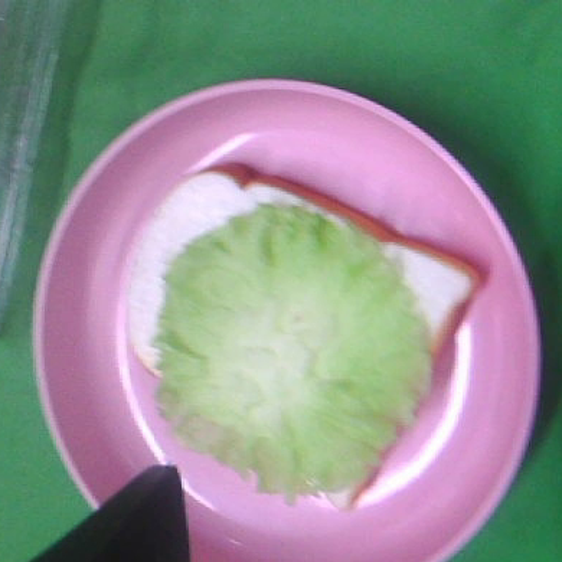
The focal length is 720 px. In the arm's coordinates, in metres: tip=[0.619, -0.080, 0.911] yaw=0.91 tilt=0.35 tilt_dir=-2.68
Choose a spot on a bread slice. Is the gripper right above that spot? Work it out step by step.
Bread slice: at (215, 195)
Where the gripper would land: (496, 315)
Error right in the picture ≈ -0.109 m
Error up in the picture ≈ 0.042 m
Picture right, in the arm's axes = (cos(yaw), sin(yaw)) = (cos(0.91), sin(0.91)) = (0.614, 0.790)
Picture up, in the arm's axes = (-sin(yaw), cos(yaw)) = (-0.790, 0.614)
Move = error right × picture right + error up × picture up = -0.109 × (0.614, 0.790) + 0.042 × (-0.790, 0.614) = (-0.100, -0.060) m
Goal = tip + move = (0.619, -0.080) + (-0.100, -0.060) = (0.519, -0.140) m
Distance to move = √((-0.100)² + (-0.060)²) = 0.117 m
Lined up (within 0.02 m)? 0.117 ≥ 0.02, so no
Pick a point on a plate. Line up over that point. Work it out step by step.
Plate: at (265, 551)
Where the gripper would land: (496, 315)
Error right in the picture ≈ -0.092 m
Error up in the picture ≈ -0.107 m
Picture right, in the arm's axes = (cos(yaw), sin(yaw)) = (cos(0.91), sin(0.91)) = (0.614, 0.790)
Picture up, in the arm's axes = (-sin(yaw), cos(yaw)) = (-0.790, 0.614)
Move = error right × picture right + error up × picture up = -0.092 × (0.614, 0.790) + (-0.107) × (-0.790, 0.614) = (0.028, -0.138) m
Goal = tip + move = (0.619, -0.080) + (0.028, -0.138) = (0.647, -0.218) m
Distance to move = √(0.028² + (-0.138)²) = 0.141 m
Lined up before the move (within 0.02 m)? 0.141 ≥ 0.02, so no
